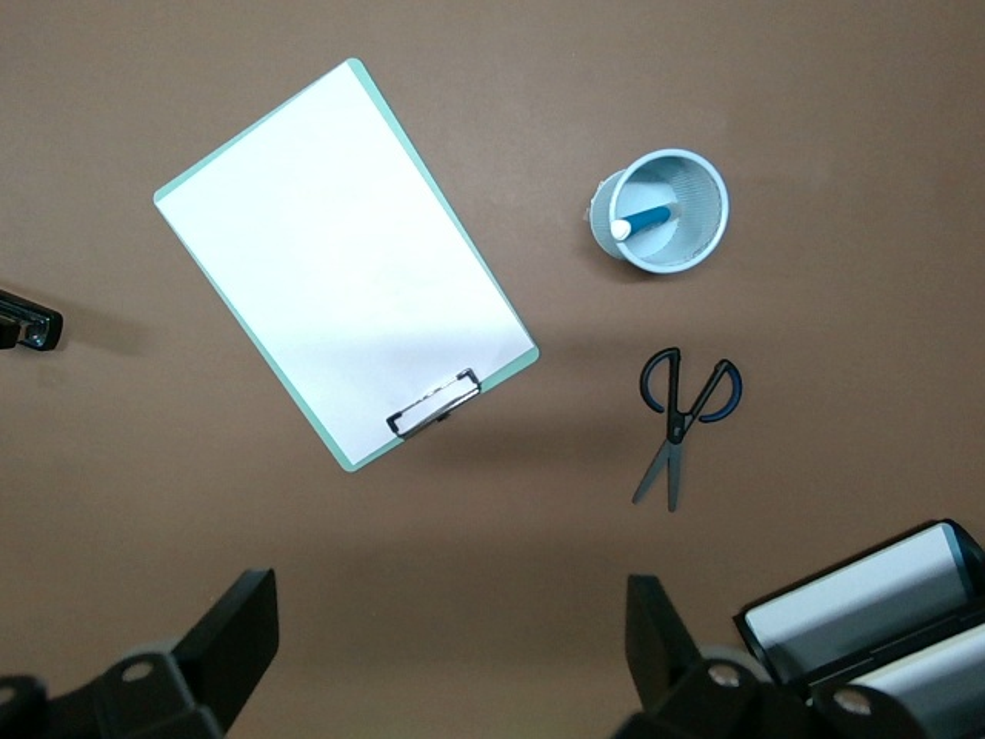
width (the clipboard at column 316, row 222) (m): 0.22
